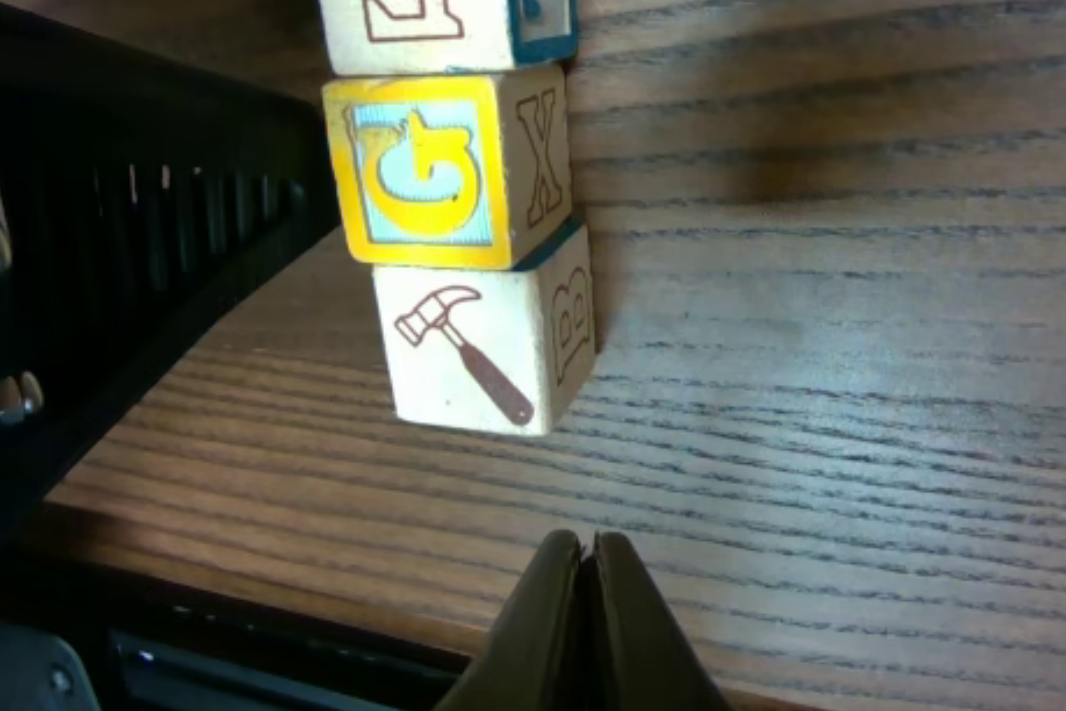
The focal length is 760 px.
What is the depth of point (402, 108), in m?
0.113
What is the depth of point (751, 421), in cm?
15.0
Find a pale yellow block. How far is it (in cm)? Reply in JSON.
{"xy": [447, 140], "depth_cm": 11.3}
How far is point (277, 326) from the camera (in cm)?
17.9
